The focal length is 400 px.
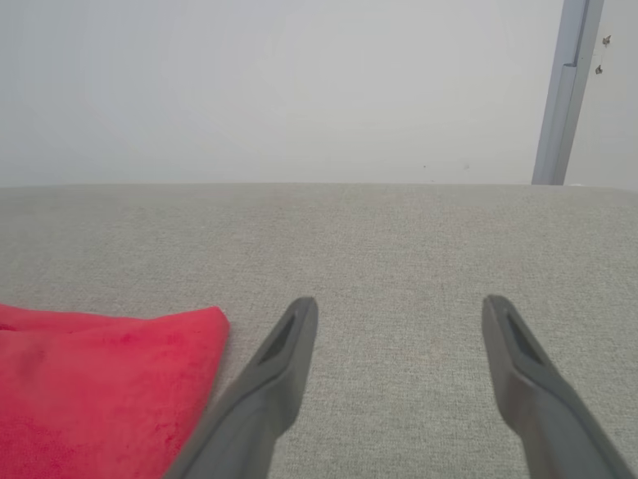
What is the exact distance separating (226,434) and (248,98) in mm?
592

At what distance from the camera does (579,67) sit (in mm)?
559

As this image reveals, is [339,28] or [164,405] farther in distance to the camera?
[339,28]

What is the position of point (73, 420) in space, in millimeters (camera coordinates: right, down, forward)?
(-119, 89, 219)

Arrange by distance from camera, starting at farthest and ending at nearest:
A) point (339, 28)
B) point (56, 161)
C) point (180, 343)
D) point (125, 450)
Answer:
1. point (56, 161)
2. point (339, 28)
3. point (180, 343)
4. point (125, 450)

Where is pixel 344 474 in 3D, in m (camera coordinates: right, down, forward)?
(0.012, 0.111, 0.192)

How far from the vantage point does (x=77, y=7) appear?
0.570 metres

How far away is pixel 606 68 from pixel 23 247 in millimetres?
772

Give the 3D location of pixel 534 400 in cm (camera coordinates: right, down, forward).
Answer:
(3.9, 2.9, 6.8)

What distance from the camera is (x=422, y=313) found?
261mm

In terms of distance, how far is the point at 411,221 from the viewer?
359 mm

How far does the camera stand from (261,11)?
0.545 meters

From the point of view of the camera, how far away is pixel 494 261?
0.296m

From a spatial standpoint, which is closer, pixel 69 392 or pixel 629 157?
pixel 69 392

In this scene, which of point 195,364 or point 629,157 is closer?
point 195,364

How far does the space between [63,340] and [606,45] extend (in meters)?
0.737

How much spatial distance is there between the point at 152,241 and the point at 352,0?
1.277 feet

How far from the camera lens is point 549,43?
20.13 inches

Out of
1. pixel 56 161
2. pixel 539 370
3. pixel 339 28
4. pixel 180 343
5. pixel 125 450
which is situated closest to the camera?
pixel 539 370

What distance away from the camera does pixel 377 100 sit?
0.586 m

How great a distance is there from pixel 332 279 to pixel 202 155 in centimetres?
44.0

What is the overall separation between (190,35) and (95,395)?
497 mm

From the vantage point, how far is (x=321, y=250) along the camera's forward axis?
1.097 ft
